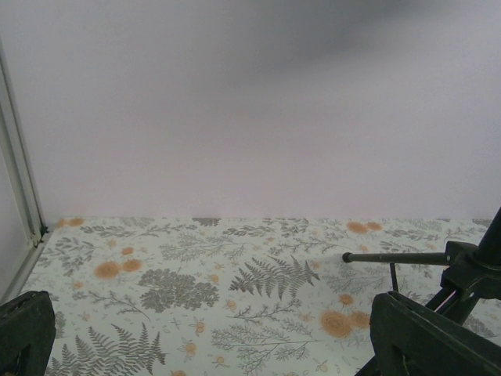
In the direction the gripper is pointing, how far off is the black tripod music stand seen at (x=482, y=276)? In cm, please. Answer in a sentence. Only counting the approach direction, the black tripod music stand seen at (x=482, y=276) is forward of the fingertip plane by 14.1cm.
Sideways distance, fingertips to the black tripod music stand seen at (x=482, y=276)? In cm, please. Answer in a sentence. Relative to the jaws, the side-to-side position of the black tripod music stand seen at (x=482, y=276) is 21.4cm to the right.
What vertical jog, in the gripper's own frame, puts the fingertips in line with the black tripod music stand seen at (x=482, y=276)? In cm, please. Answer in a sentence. In the gripper's frame, the vertical correction needed to align with the black tripod music stand seen at (x=482, y=276) is 10.4cm down.
